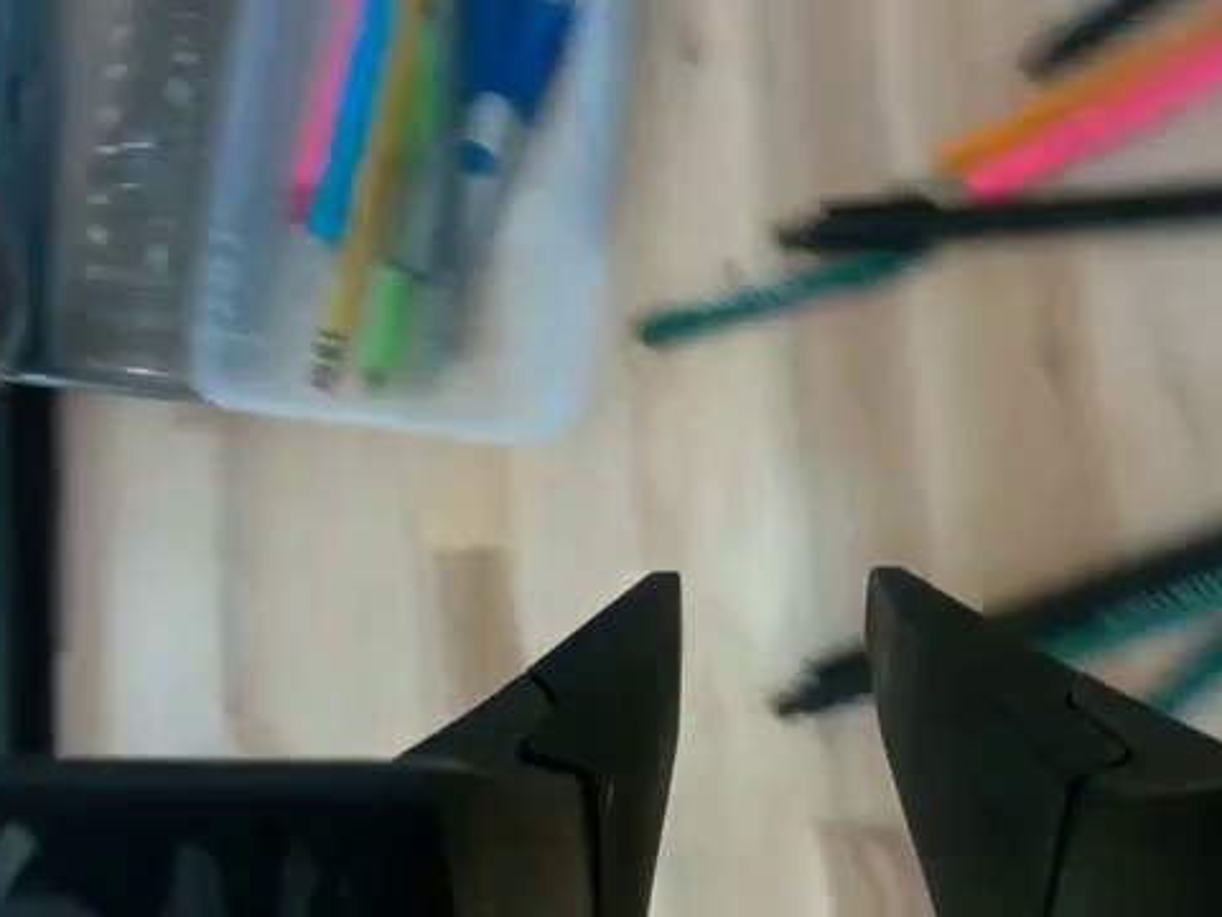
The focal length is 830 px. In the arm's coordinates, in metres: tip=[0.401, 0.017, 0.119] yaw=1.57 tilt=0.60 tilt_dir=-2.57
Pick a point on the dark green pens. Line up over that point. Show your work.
Dark green pens: at (1157, 579)
Where the gripper would land: (900, 598)
Error right in the picture: about 0.061 m
Error up in the picture: about 0.005 m
Picture right, in the arm's axes = (cos(yaw), sin(yaw)) = (cos(1.57), sin(1.57)) = (0.001, 1.000)
Picture up, in the arm's axes = (-sin(yaw), cos(yaw)) = (-1.000, 0.001)
Move = error right * picture right + error up * picture up = 0.061 * (0.001, 1.000) + 0.005 * (-1.000, 0.001) = (-0.005, 0.061) m
Target = tip + move = (0.401, 0.017) + (-0.005, 0.061) = (0.396, 0.078) m
Distance to move = sqrt((-0.005)^2 + 0.061^2) = 0.061 m
Lined up to begin with (within 0.02 m)? 0.061 >= 0.02, so no
